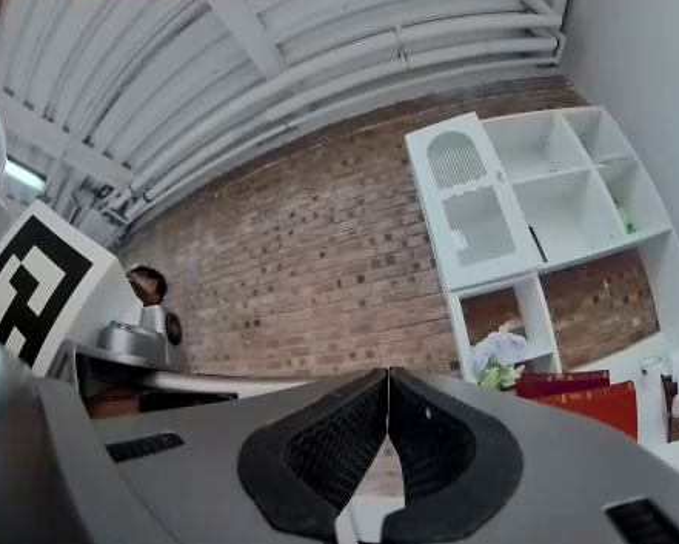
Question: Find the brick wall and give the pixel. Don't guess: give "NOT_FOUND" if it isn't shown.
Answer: (316, 258)

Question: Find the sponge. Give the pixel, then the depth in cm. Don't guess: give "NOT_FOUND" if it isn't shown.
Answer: NOT_FOUND

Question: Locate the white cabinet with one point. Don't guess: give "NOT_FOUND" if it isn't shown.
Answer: (548, 225)

